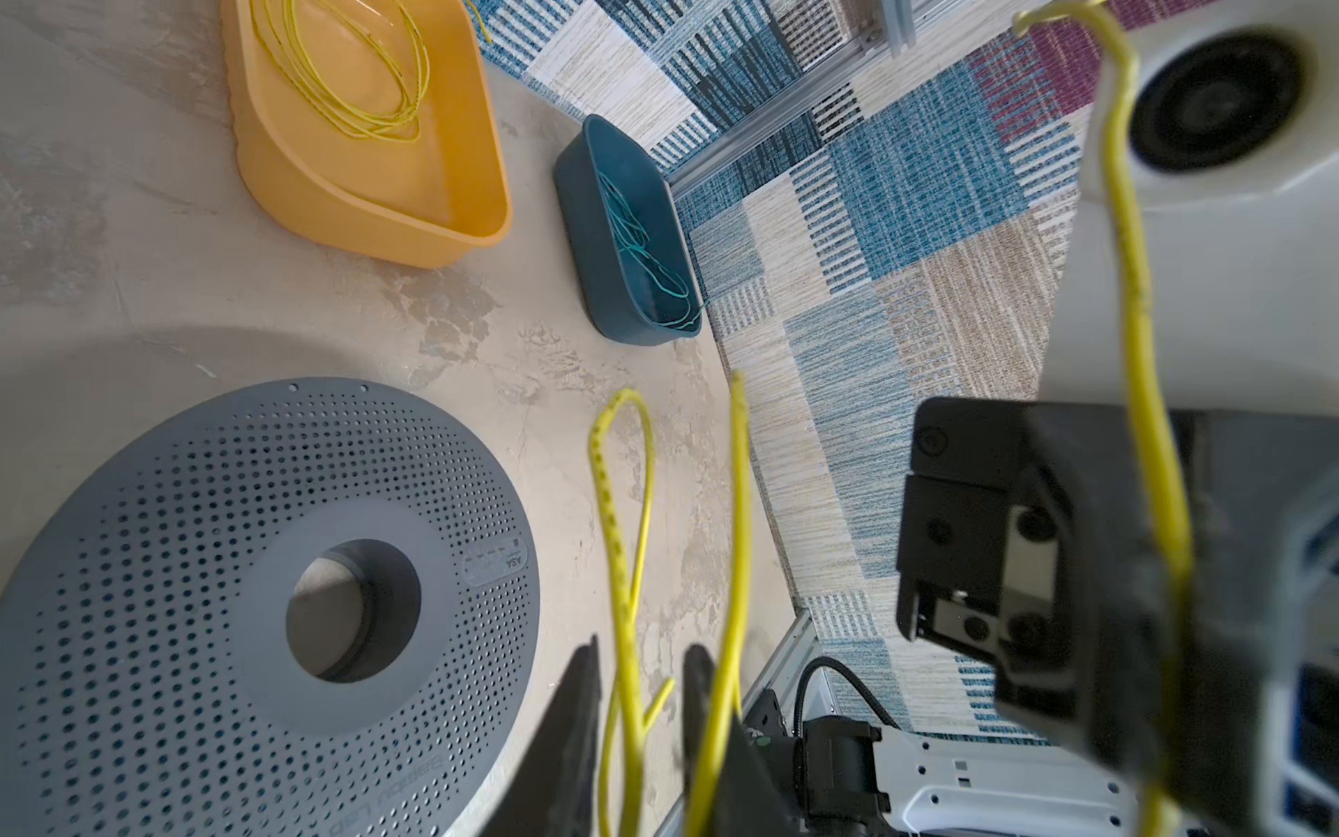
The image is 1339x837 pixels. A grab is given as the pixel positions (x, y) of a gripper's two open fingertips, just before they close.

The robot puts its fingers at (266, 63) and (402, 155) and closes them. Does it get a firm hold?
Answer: Yes

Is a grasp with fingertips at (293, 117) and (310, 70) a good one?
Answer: Yes

